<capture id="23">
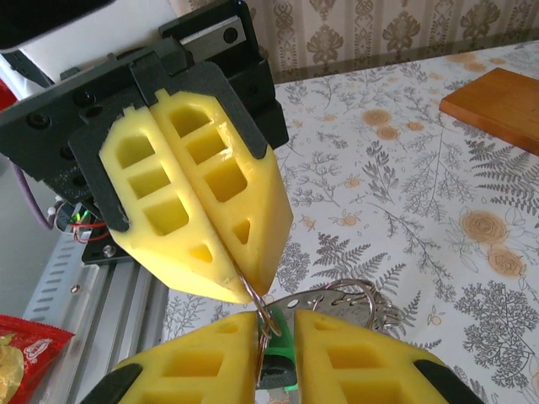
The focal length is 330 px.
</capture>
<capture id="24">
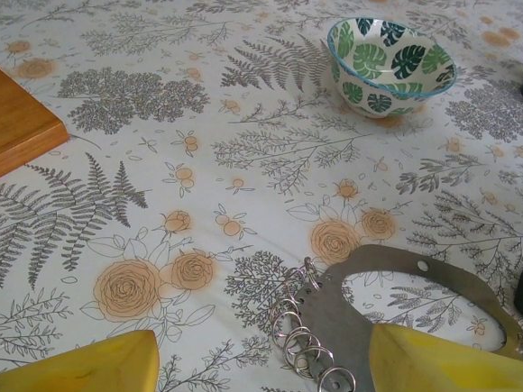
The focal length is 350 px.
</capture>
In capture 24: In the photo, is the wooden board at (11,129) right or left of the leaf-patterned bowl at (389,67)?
Left.

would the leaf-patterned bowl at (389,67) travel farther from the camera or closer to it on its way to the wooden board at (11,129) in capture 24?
Closer.

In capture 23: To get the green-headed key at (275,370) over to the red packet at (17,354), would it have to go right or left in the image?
Left.

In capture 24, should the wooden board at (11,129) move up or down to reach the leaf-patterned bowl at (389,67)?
Up.

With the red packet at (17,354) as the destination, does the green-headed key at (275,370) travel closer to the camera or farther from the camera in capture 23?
Farther.

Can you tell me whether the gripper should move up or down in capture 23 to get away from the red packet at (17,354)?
Up.

